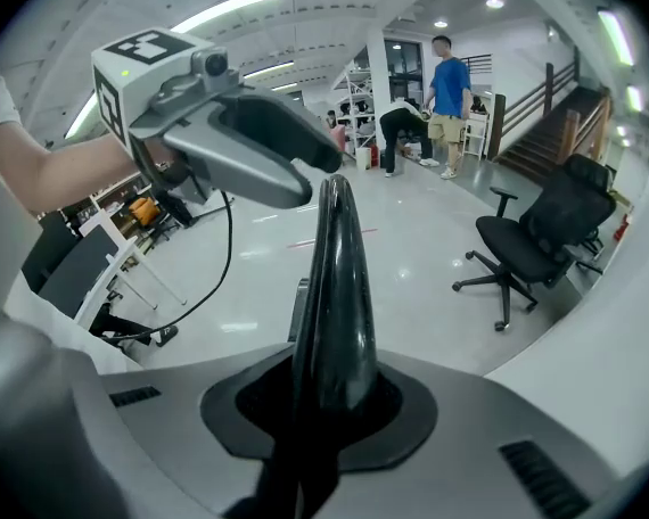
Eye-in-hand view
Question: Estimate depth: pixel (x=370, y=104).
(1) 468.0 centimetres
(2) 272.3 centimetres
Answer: (2)

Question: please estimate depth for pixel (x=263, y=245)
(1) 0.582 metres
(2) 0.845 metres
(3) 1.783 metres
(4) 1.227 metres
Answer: (3)

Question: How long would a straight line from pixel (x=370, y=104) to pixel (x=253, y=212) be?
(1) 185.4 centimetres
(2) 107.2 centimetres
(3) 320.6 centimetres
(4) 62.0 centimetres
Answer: (3)

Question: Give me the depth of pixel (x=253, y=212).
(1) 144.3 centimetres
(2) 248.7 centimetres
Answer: (2)

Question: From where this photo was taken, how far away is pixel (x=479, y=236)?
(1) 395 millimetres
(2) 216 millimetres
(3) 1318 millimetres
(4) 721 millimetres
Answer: (3)

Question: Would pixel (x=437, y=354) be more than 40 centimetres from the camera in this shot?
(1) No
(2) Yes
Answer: (2)

